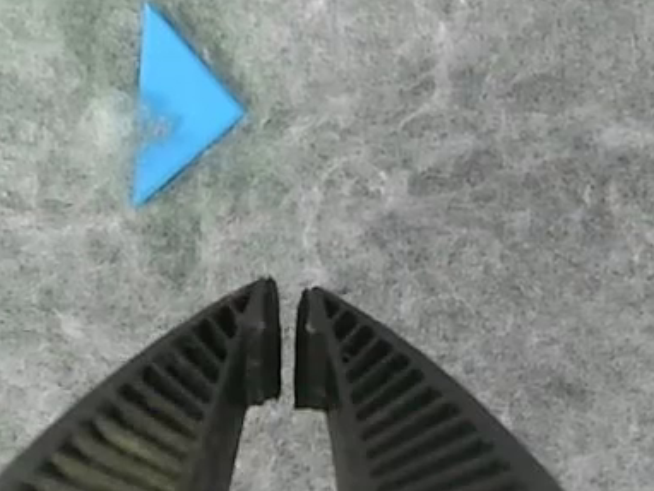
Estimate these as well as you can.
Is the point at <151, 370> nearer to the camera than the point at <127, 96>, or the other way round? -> The point at <151, 370>.
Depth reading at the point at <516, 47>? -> Around 19.1 cm.
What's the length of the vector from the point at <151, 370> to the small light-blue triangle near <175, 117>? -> Around 8.7 cm.
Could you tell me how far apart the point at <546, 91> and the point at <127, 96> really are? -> Around 10.4 cm.
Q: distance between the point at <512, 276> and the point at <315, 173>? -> Around 5.7 cm.
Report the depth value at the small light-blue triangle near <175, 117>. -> Around 18.1 cm.
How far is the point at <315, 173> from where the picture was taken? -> Around 19.1 cm.
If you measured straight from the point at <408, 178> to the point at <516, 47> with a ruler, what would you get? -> Around 4.3 cm.
